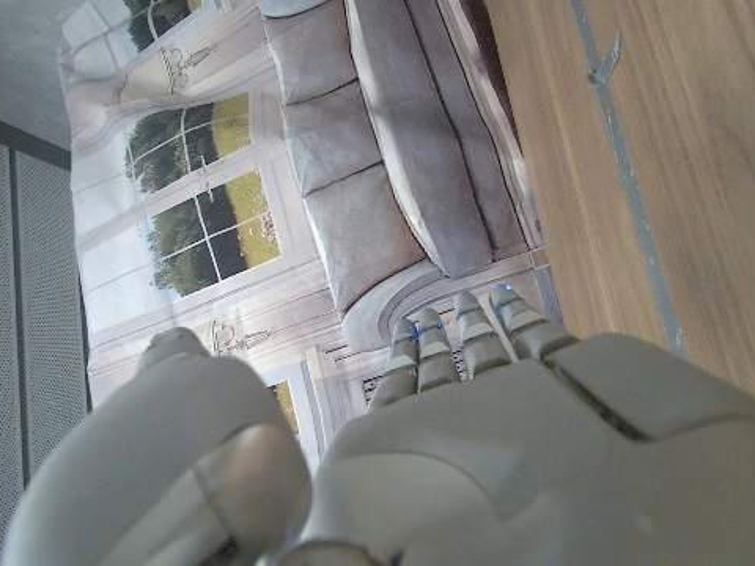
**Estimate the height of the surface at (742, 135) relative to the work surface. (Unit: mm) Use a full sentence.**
Measured up from the work surface, the surface at (742, 135) is at 0 mm.

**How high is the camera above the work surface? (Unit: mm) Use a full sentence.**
The lens's height over the work surface is 129 mm.

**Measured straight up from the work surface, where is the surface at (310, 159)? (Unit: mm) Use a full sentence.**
The surface at (310, 159) is 331 mm above the work surface.

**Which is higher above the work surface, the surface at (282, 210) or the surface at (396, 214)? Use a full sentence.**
Of the surface at (282, 210) and the surface at (396, 214), the surface at (282, 210) is higher.

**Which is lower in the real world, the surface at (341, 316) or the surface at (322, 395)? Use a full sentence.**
Of the surface at (341, 316) and the surface at (322, 395), the surface at (341, 316) is lower.

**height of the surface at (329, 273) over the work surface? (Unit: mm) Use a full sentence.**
Measured up from the work surface, the surface at (329, 273) is at 334 mm.

